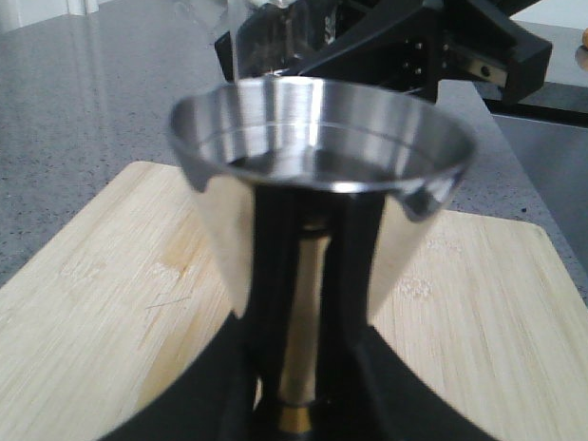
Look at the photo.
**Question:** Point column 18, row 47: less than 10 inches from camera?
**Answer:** No

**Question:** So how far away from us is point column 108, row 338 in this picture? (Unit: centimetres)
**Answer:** 19.6 centimetres

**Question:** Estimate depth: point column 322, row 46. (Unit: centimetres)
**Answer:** 19.5 centimetres

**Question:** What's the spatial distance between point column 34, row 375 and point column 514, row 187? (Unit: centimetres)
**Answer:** 35.8 centimetres

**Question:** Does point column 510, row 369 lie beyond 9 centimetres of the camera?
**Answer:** Yes

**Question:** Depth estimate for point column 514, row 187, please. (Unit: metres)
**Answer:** 0.388 metres

